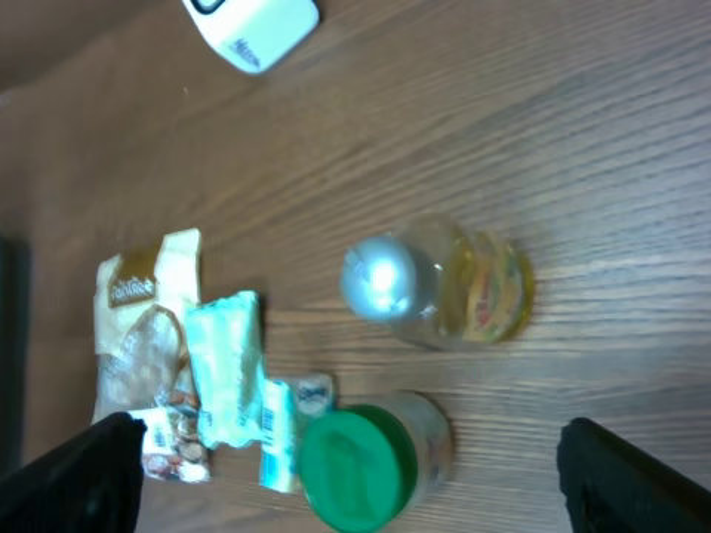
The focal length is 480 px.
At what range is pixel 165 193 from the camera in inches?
19.74

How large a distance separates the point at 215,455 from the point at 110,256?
0.854 feet

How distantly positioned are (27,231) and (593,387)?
2.307 ft

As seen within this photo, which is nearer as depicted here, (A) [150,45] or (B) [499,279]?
(B) [499,279]

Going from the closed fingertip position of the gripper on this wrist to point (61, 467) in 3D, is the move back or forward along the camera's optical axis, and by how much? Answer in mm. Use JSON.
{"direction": "back", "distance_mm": 24}

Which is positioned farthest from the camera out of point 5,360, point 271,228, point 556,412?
point 5,360

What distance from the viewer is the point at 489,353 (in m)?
0.309

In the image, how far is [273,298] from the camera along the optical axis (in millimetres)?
410

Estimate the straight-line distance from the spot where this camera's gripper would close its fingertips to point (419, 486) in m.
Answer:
0.194

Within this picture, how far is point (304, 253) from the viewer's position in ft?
1.302

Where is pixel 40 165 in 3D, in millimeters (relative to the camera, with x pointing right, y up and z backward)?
(-427, 138, -652)

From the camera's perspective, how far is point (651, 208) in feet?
0.881

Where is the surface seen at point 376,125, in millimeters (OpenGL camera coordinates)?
(17, 110, -371)

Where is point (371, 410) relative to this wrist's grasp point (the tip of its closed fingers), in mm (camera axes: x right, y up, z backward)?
(7, -47, -175)

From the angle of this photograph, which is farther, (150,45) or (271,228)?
(150,45)

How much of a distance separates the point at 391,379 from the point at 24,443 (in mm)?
529

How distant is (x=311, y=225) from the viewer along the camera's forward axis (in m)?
0.395

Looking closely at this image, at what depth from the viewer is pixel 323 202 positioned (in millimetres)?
391

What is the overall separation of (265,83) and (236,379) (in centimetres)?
26.4

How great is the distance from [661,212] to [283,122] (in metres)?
0.300

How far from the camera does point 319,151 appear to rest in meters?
0.399

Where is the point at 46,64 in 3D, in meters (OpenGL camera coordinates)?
(-0.438, 0.287, -0.680)

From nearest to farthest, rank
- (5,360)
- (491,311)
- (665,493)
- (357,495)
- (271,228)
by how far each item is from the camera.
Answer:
(665,493) → (491,311) → (357,495) → (271,228) → (5,360)

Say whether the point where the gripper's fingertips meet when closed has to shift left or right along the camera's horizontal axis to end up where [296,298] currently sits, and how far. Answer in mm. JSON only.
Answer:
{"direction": "left", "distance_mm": 49}

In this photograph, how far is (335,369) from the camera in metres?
0.370

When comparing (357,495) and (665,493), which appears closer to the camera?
(665,493)

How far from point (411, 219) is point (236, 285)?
17.8 cm
